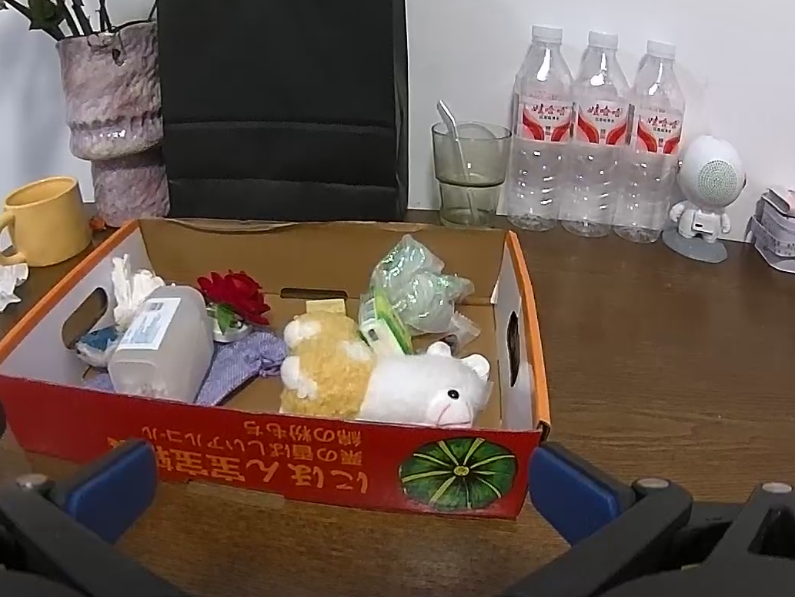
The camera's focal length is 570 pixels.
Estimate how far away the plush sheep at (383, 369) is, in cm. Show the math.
Real size ≈ 12.3 cm
Edge pixels: (284, 360), (487, 379)
Size in the image = √((487 − 284)² + (379 − 360)²) = 204 px
Depth = focal length × real size ÷ size in the image = 570 × 12.3 ÷ 204 = 34.4 cm
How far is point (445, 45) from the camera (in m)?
0.58
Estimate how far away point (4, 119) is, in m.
0.74
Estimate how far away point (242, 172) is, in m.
0.59
